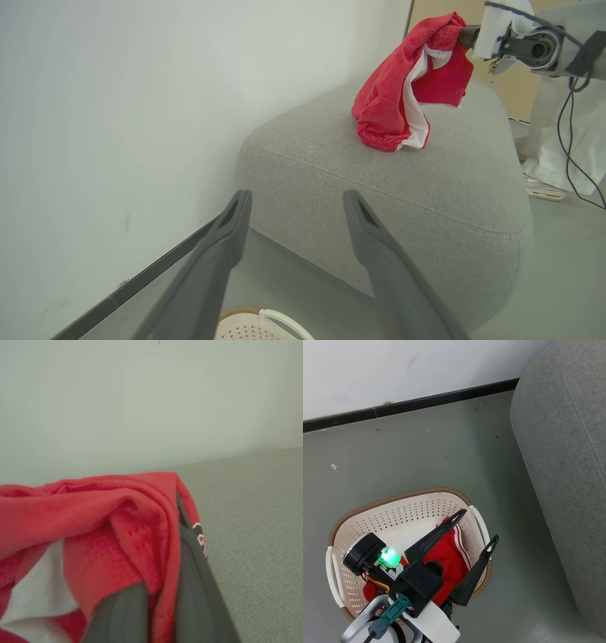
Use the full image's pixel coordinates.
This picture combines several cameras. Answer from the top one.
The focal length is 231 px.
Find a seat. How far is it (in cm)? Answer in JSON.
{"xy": [378, 188], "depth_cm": 35.1}
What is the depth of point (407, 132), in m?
0.37
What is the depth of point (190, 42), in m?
0.43
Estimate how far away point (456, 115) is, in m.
0.53
